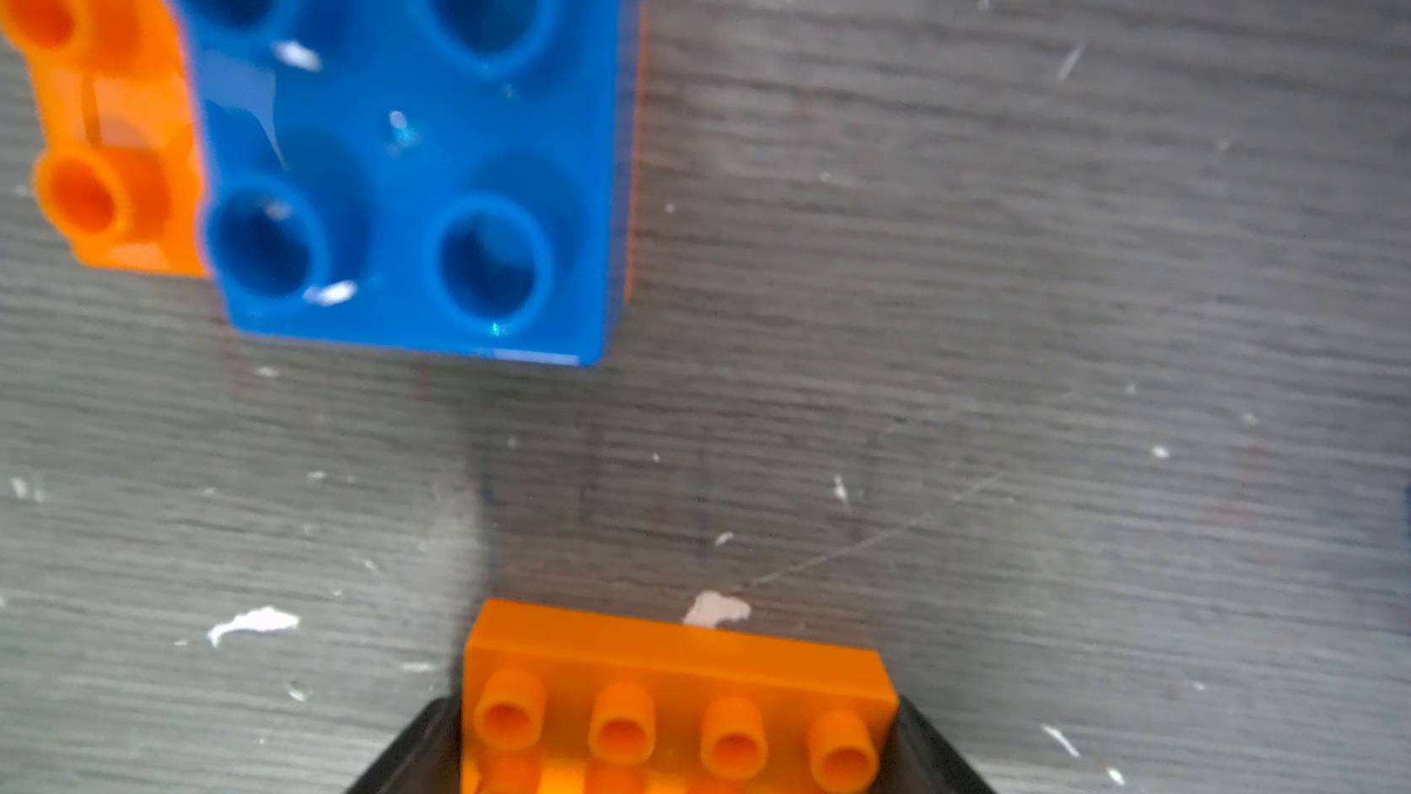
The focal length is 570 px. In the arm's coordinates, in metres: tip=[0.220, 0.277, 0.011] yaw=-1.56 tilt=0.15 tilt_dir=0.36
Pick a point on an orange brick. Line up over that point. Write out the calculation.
Orange brick: at (711, 738)
Going straight down, the gripper lands at: (693, 722)
Offset right in the image ≈ 0.003 m
Offset up in the image ≈ 0.011 m (as if seen from straight overhead; perspective puts the point's pixel below the landing spot)
Image right, in the arm's axes = (cos(yaw), sin(yaw)) = (cos(-1.56), sin(-1.56)) = (0.011, -1.000)
Image up, in the arm's axes = (-sin(yaw), cos(yaw)) = (1.000, 0.011)
Move = offset right * image right + offset up * image up = 0.003 * (0.011, -1.000) + 0.011 * (1.000, 0.011) = (0.011, -0.003) m
Goal = tip + move = (0.220, 0.277) + (0.011, -0.003) = (0.231, 0.274) m
Length of the move = sqrt(0.011^2 + (-0.003)^2) = 0.011 m
Lined up already (within 0.02 m)? 0.011 < 0.02, so yes
